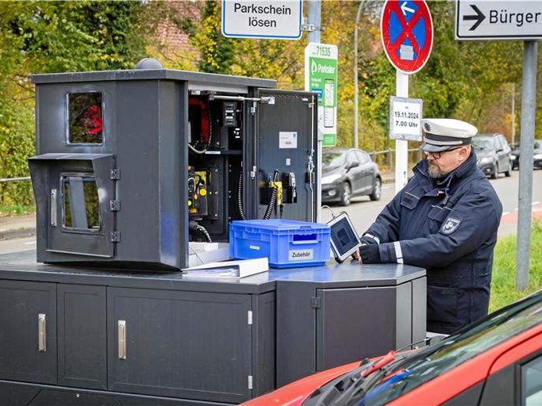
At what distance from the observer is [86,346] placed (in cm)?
541

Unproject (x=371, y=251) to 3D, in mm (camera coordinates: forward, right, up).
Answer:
(5618, 640, -310)

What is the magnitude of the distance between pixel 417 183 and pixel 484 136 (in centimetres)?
3253

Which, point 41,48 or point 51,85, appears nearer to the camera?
point 51,85

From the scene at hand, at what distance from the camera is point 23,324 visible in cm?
556

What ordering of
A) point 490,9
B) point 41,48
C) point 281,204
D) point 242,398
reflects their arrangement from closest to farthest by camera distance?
point 242,398 → point 281,204 → point 490,9 → point 41,48

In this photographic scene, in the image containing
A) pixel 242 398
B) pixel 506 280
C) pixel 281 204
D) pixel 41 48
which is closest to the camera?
pixel 242 398

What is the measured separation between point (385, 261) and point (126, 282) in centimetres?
162

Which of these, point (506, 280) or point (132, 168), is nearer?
point (132, 168)

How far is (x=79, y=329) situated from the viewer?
541 centimetres

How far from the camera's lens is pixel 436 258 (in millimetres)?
5414

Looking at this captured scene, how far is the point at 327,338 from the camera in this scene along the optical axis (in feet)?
16.5

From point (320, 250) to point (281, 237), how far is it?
1.02ft

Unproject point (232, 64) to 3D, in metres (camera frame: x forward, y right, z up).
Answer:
(26.71, -1.15, 4.19)

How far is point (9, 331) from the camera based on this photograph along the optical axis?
5.61 metres

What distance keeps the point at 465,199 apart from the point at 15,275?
9.34 ft

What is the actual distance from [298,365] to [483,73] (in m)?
32.3

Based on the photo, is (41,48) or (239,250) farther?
(41,48)

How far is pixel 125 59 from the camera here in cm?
2523

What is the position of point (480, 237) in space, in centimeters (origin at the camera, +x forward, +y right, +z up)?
(537, 127, -21)

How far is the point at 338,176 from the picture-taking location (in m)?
25.4

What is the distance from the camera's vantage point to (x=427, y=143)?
5.62 metres

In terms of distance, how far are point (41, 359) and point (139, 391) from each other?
2.33ft
